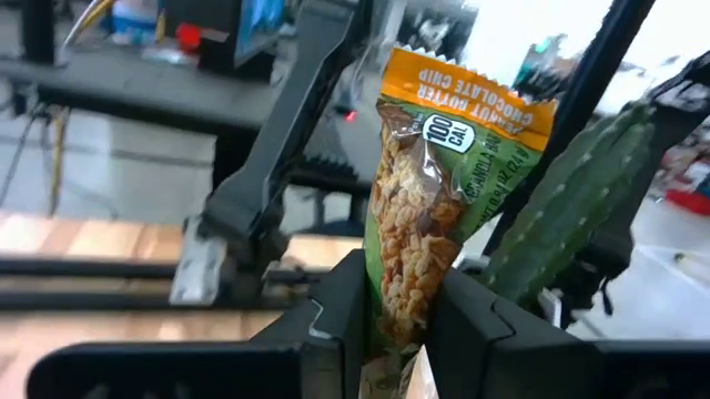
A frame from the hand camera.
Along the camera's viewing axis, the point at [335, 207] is 1609 millimeters out.
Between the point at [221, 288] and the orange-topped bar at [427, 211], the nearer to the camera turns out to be the orange-topped bar at [427, 211].
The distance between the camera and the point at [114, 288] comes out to 426 millimeters.
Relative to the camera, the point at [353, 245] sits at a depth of 659 millimeters.
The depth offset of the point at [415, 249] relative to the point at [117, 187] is -1936 millimeters.
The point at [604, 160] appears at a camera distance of 316 millimeters.
